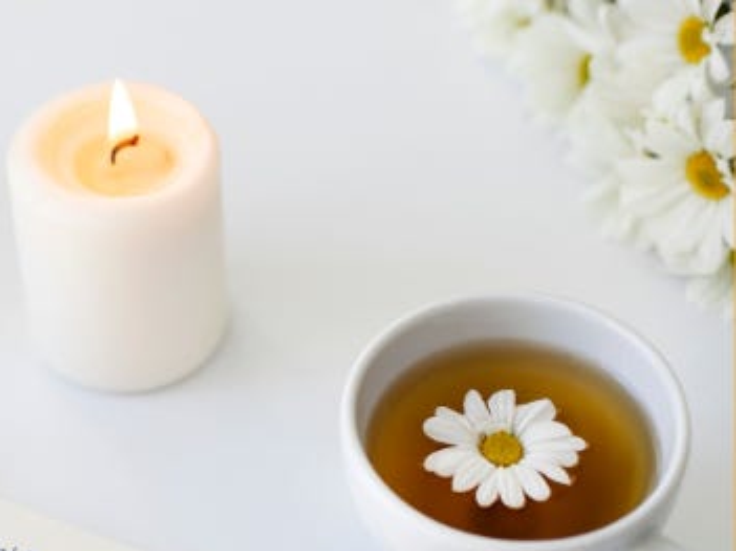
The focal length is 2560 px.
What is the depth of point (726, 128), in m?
0.736
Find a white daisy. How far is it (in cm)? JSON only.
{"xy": [502, 449], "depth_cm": 70.5}
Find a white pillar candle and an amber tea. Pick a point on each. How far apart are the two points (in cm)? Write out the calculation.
White pillar candle: pixel (120, 237), depth ≈ 74.8 cm
Amber tea: pixel (529, 380), depth ≈ 73.0 cm
Difference in the image plane ≈ 12.4 cm
Depth difference = 74.8 - 73.0 = 1.8 cm
Straight-line distance = sqrt(difference in the image plane^2 + depth difference^2) = sqrt(12.4^2 + 1.8^2) = 12.5 cm
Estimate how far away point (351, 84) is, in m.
0.872
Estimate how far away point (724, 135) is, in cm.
73.8
